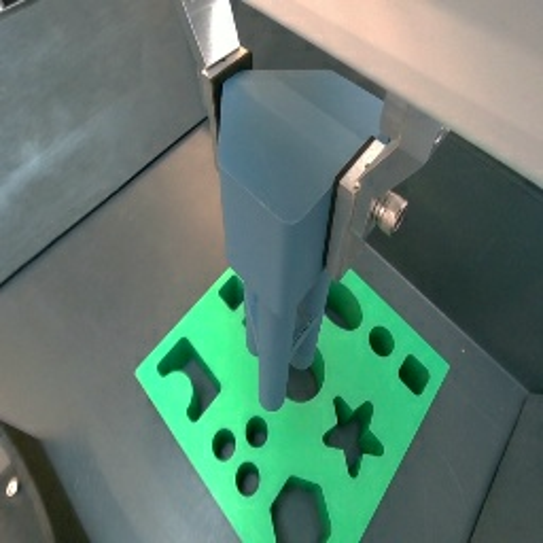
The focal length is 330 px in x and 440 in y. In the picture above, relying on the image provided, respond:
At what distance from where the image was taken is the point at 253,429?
33.1 cm

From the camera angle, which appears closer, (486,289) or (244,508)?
(244,508)

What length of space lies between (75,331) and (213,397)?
18.2 centimetres

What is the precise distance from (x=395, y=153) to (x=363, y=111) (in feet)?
0.11

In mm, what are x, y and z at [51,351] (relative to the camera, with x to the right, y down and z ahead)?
(-252, 71, 387)

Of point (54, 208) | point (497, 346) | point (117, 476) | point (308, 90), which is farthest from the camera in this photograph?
point (54, 208)

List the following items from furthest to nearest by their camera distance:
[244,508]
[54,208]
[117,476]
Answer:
[54,208]
[117,476]
[244,508]

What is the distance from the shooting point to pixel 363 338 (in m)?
0.34

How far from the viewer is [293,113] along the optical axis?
0.13m

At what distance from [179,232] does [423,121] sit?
0.40m

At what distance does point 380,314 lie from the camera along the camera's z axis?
356 millimetres

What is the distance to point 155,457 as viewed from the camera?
342 millimetres

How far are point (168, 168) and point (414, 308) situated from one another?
0.38m

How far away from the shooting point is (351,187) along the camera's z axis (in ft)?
0.36

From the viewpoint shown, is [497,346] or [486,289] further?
[497,346]

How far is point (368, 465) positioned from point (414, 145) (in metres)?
0.26

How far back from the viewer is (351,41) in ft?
0.25

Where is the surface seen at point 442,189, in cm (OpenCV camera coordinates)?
(18.2, -6.3, 33.8)

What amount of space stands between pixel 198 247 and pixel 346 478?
27.9 centimetres

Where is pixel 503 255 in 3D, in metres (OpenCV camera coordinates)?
(0.235, -0.012, 0.324)

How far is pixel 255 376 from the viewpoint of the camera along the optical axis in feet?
1.08

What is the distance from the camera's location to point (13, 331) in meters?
0.40

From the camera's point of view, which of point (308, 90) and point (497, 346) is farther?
point (497, 346)
